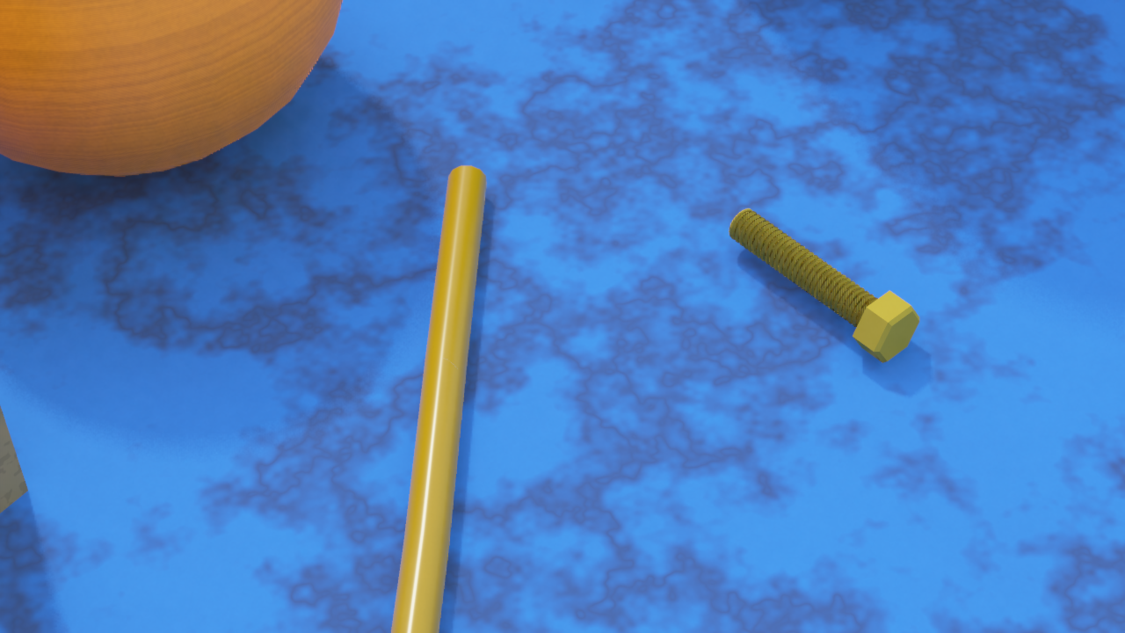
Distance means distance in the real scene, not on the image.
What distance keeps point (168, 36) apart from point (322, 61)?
0.068m

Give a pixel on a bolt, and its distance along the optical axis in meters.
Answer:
(830, 287), 0.336 meters

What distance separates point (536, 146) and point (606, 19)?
0.123 ft

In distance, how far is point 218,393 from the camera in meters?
0.332

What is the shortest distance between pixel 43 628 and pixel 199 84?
0.288 feet

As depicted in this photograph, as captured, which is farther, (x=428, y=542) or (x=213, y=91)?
(x=213, y=91)

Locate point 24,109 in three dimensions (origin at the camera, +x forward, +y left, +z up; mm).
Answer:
(329, 84, 32)

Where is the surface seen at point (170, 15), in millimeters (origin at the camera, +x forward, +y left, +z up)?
(321, 60, 46)

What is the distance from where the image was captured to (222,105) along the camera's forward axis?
337mm

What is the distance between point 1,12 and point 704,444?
0.411 feet

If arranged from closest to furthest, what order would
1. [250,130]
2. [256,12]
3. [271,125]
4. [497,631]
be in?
[497,631] < [256,12] < [250,130] < [271,125]

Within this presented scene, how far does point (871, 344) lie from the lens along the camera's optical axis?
1.078 feet

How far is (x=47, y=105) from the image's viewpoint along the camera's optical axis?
0.327 m

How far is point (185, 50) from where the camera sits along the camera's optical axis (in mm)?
325

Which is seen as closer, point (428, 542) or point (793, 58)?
point (428, 542)

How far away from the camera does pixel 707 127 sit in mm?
373

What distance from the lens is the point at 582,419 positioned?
1.071ft

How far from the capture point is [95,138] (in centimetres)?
33.4
